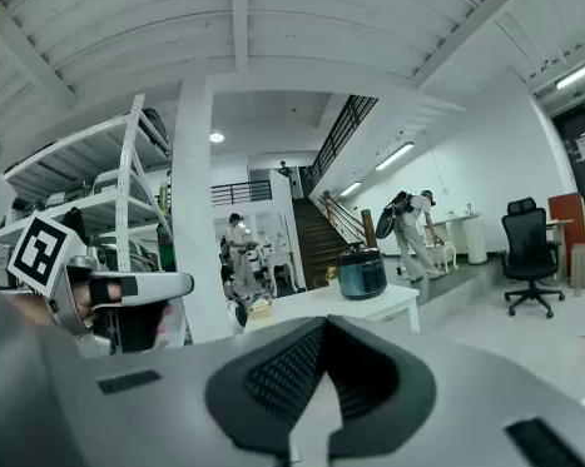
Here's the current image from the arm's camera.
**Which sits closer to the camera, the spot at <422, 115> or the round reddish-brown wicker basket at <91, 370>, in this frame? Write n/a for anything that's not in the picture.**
n/a

